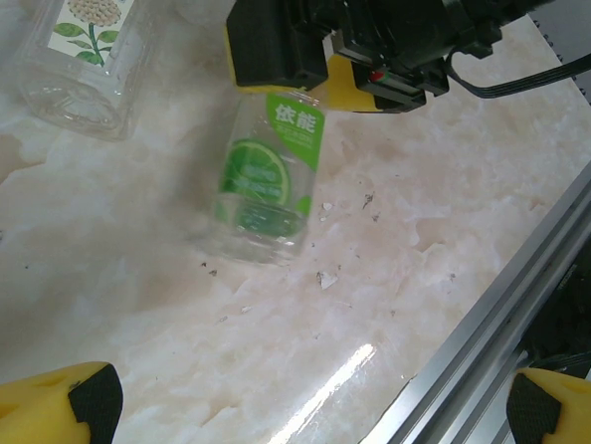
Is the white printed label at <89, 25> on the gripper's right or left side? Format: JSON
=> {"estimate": "left"}
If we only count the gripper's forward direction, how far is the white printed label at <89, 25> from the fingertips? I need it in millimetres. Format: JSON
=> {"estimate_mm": 159}
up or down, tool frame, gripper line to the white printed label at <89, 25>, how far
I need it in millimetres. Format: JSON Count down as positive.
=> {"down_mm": -85}
